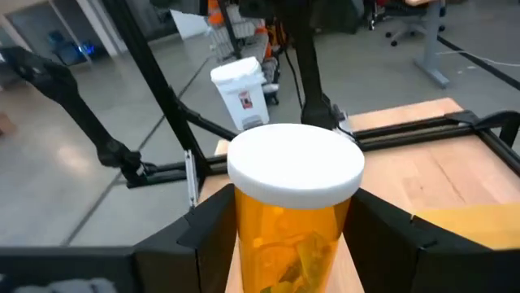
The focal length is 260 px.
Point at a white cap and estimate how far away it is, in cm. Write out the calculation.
Location: (296, 163)
Edge pixels: (227, 166), (363, 166)
Size in pixels = 363 − 227 = 136 px
Actual size ≈ 4.1 cm
Depth = focal length × actual size ÷ size in pixels = 260 × 4.1 ÷ 136 = 7.8 cm
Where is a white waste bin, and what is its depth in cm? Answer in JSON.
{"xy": [237, 77], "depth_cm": 226.9}
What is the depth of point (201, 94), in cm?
370.5
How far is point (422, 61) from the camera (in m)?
2.75
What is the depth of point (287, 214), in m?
0.07
